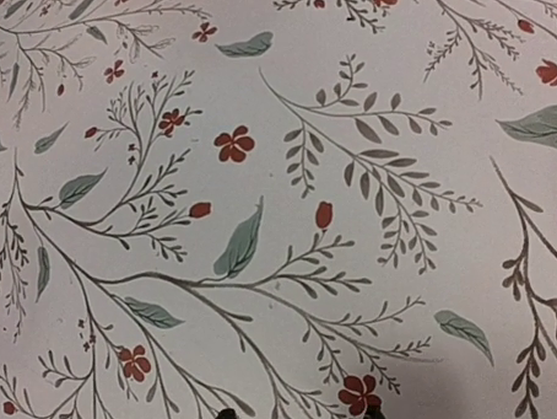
How far does the camera sit from the spot at pixel (364, 73)?
Depth: 15.7 centimeters.
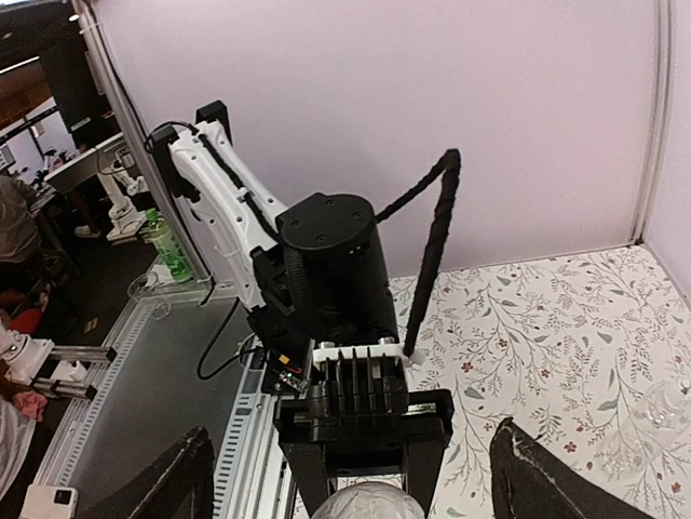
How far does the camera sit from the spot at pixel (591, 242)?
Depth: 71.4 centimeters.
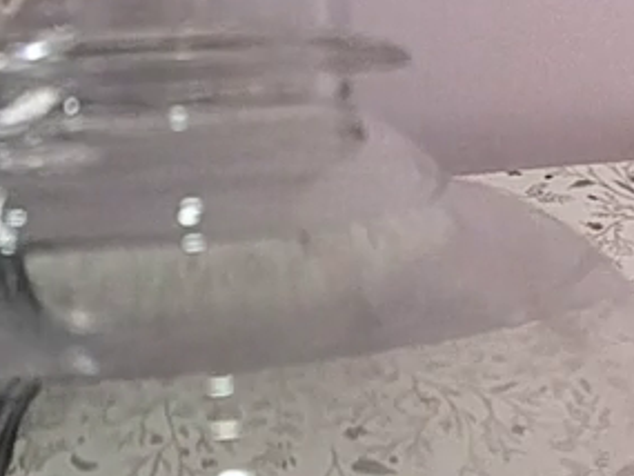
How far does the camera sit from the spot at pixel (561, 227)?
Depth: 67.4 centimeters.
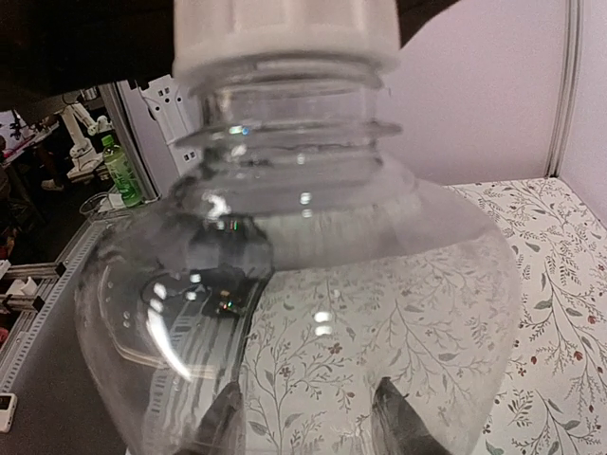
How far does the camera sit from the spot at pixel (43, 188)?
Depth: 267.7 centimeters.
